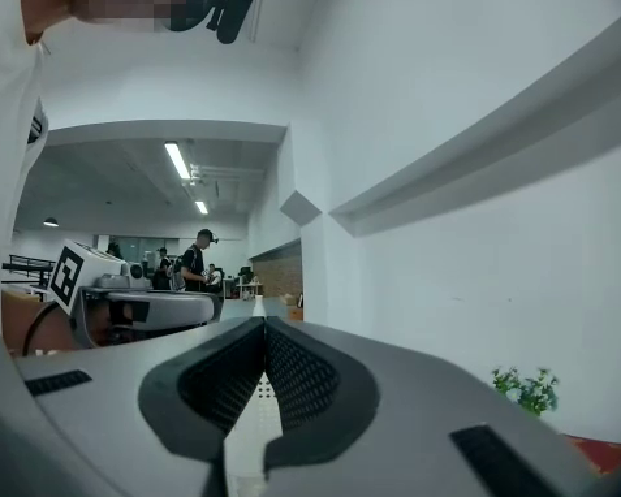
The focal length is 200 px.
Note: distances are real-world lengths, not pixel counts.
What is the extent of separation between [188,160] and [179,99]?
2.25 metres

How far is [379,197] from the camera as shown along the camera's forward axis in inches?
35.44

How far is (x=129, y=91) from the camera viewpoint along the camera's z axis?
792 millimetres

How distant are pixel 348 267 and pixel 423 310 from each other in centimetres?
50.4

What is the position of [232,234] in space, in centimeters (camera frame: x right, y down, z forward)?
(-214.6, -35.0, 506.8)

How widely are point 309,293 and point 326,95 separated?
1.32m

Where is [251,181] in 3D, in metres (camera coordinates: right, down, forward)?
(-1.168, -1.364, 3.664)

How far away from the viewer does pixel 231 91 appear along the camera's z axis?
3.630 feet

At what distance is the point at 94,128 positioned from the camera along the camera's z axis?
724mm

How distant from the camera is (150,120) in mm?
882

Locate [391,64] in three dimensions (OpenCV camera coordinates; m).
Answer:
(0.346, -0.666, 0.541)

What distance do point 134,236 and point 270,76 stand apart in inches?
211.78

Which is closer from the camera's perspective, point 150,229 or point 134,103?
point 134,103

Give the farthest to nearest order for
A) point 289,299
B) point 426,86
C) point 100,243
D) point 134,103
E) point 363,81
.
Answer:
point 100,243, point 289,299, point 134,103, point 363,81, point 426,86

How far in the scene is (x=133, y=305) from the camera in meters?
0.12

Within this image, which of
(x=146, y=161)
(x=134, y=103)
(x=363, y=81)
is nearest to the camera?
(x=363, y=81)

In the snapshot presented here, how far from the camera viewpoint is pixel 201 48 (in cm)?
101.9

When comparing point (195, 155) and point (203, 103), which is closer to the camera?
point (203, 103)

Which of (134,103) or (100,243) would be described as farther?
(100,243)

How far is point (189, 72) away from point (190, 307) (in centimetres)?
189.1

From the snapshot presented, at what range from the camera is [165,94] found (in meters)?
0.92

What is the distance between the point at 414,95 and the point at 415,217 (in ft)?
1.47

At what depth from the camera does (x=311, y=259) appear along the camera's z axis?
1.34m
